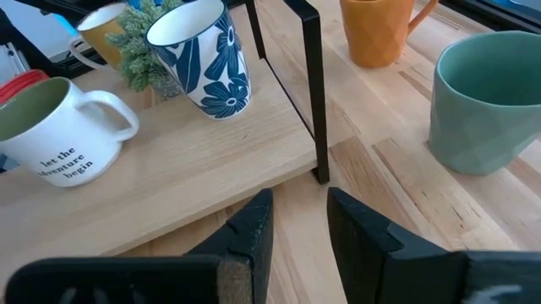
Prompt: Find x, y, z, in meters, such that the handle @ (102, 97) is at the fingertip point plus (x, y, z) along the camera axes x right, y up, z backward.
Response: [-0.189, 0.074, -0.171]

